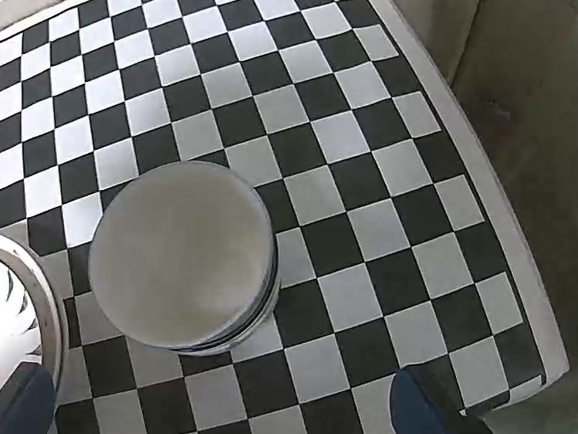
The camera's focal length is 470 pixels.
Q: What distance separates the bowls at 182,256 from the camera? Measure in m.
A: About 0.272 m.
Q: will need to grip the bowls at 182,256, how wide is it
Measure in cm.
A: About 11.5 cm.
